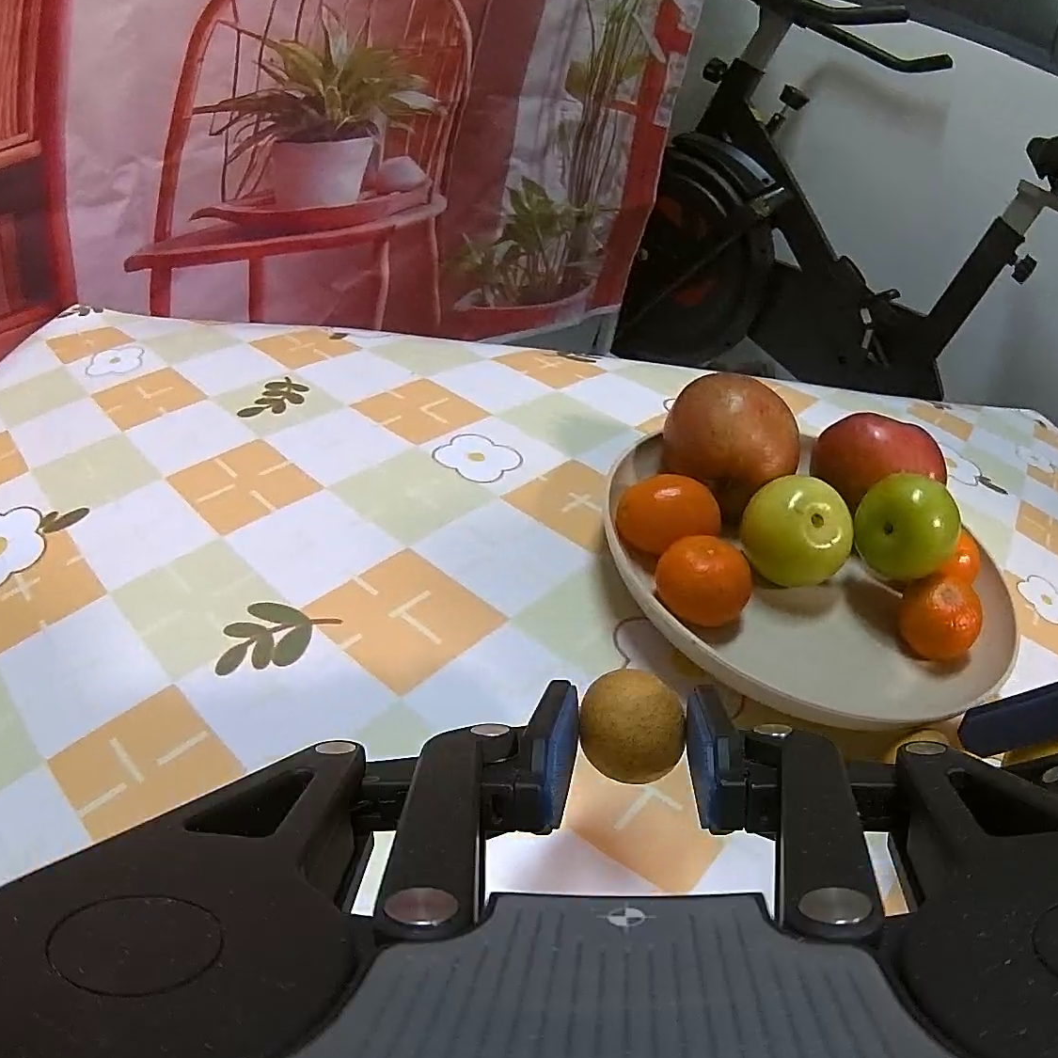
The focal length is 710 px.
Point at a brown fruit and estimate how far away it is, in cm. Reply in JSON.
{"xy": [727, 434], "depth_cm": 29.9}
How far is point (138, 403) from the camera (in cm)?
30.8
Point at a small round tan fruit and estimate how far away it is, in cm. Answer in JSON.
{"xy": [628, 710], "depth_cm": 13.5}
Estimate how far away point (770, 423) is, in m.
0.304
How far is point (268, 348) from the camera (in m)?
0.384
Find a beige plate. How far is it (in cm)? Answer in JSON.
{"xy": [821, 655], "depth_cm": 27.3}
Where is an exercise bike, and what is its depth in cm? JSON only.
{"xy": [706, 286], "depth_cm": 134.2}
